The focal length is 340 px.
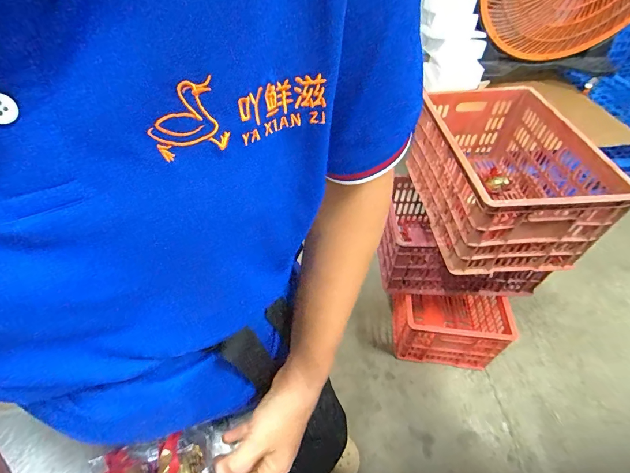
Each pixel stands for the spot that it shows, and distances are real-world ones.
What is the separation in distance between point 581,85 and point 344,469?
1913 mm

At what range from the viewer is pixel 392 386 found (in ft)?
3.629

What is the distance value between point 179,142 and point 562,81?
2.060 meters

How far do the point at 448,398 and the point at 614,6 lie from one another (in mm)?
1696

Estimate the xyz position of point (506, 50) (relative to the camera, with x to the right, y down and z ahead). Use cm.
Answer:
(87.1, -85.7, 163.0)

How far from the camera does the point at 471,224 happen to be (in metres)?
0.742

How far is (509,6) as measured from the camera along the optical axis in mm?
1511

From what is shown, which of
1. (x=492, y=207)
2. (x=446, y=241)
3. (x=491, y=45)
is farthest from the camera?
(x=491, y=45)

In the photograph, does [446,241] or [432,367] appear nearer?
[446,241]

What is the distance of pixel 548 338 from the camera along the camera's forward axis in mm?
1224

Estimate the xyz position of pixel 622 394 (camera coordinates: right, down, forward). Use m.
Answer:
(0.949, 0.492, 1.148)

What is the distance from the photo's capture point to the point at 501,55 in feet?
5.389

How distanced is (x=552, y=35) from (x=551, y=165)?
1.057m

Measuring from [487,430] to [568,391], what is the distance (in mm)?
280

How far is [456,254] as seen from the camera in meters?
0.837

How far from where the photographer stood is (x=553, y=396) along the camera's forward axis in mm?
1082

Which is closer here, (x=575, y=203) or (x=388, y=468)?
(x=575, y=203)

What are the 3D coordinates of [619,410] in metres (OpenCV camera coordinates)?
(0.915, 0.529, 1.116)

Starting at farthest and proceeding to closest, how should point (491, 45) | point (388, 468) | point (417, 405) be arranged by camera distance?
point (491, 45) → point (417, 405) → point (388, 468)

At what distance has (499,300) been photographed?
1.078 meters

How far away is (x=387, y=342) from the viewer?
120.2 cm

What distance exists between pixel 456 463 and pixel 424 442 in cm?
9.0
